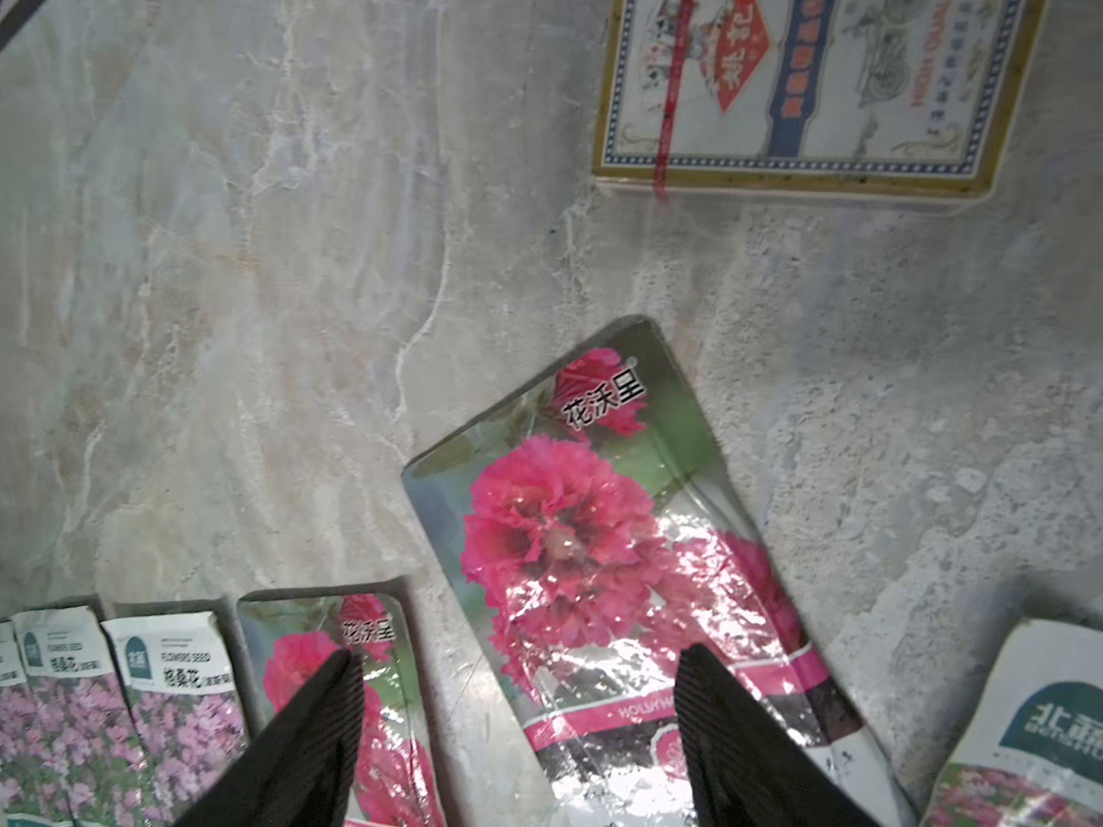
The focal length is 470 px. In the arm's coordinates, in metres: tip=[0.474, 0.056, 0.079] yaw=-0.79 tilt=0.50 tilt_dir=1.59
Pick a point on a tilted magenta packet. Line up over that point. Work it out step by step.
Tilted magenta packet: at (607, 572)
Going straight down, the gripper lands at: (586, 533)
Error right in the picture: about 0.008 m
Error up in the picture: about -0.012 m
Picture right, in the arm's axes = (cos(yaw), sin(yaw)) = (cos(-0.79), sin(-0.79)) = (0.704, -0.710)
Picture up, in the arm's axes = (-sin(yaw), cos(yaw)) = (0.710, 0.704)
Move = error right * picture right + error up * picture up = 0.008 * (0.704, -0.710) + (-0.012) * (0.710, 0.704) = (-0.003, -0.014) m
Goal = tip + move = (0.474, 0.056) + (-0.003, -0.014) = (0.471, 0.042) m
Distance to move = sqrt((-0.003)^2 + (-0.014)^2) = 0.014 m
Lined up before moving (within 0.02 m)? 0.014 < 0.02, so yes
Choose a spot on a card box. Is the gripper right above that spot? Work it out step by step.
Card box: at (803, 85)
Going straight down, the gripper lands at: (586, 533)
Error right in the picture: about 0.054 m
Error up in the picture: about 0.121 m
Picture right, in the arm's axes = (cos(yaw), sin(yaw)) = (cos(-0.79), sin(-0.79)) = (0.704, -0.710)
Picture up, in the arm's axes = (-sin(yaw), cos(yaw)) = (0.710, 0.704)
Move = error right * picture right + error up * picture up = 0.054 * (0.704, -0.710) + 0.121 * (0.710, 0.704) = (0.124, 0.047) m
Goal = tip + move = (0.474, 0.056) + (0.124, 0.047) = (0.598, 0.103) m
Distance to move = sqrt(0.124^2 + 0.047^2) = 0.133 m
Lined up (within 0.02 m)? 0.133 >= 0.02, so no
